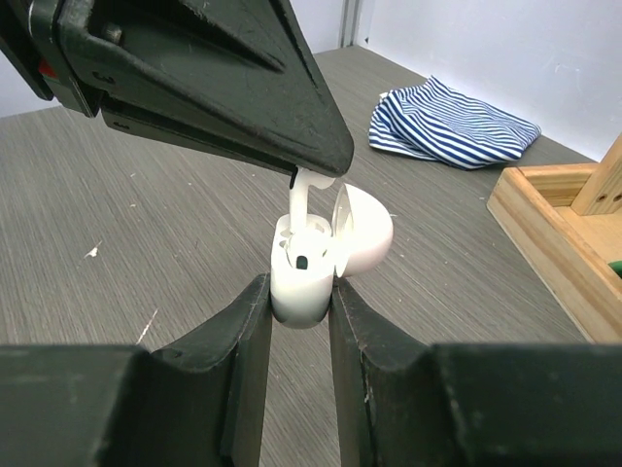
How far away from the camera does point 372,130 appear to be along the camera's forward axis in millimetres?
491

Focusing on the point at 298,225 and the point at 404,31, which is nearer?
the point at 298,225

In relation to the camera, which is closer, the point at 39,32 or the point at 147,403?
the point at 147,403

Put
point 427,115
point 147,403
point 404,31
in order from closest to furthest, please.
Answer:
point 147,403, point 427,115, point 404,31

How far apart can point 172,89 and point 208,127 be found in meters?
0.016

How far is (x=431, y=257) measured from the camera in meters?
0.368

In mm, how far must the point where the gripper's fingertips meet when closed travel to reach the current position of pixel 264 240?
227

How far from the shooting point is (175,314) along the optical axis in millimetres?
308

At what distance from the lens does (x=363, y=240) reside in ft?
0.380

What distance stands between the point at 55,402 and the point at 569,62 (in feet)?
2.243

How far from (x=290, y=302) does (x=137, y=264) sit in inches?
10.56

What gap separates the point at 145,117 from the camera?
121mm

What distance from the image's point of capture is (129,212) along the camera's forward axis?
0.391 meters

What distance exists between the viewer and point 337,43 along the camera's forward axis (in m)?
0.834

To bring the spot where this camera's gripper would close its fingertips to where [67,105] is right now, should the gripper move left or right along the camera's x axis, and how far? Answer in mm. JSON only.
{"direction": "left", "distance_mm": 73}

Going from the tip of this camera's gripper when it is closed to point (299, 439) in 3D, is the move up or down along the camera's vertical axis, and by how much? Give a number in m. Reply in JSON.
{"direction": "down", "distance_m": 0.113}

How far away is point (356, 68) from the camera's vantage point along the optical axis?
69.8cm

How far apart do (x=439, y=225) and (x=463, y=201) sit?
55 millimetres

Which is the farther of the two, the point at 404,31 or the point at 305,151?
the point at 404,31

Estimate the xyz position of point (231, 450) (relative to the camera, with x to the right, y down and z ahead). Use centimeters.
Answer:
(-1.4, 4.0, 7.2)

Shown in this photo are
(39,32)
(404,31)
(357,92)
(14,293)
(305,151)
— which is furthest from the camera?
(404,31)

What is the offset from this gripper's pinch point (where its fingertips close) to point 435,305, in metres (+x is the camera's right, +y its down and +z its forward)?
(0.114, 0.040, 0.180)

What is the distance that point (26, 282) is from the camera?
1.057ft

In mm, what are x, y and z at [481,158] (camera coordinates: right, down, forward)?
(212, -96, 459)

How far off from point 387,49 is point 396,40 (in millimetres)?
29

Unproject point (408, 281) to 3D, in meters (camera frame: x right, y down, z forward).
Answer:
(0.093, 0.040, 0.345)

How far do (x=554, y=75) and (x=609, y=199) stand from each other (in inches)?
9.62
